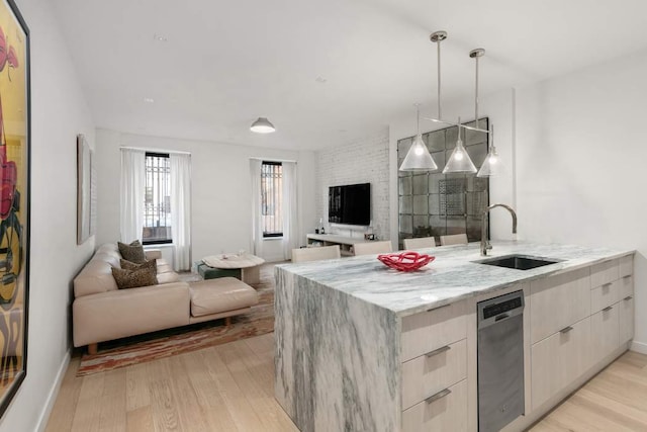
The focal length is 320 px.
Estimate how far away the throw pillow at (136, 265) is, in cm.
316.8
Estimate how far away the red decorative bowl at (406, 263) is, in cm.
196.7
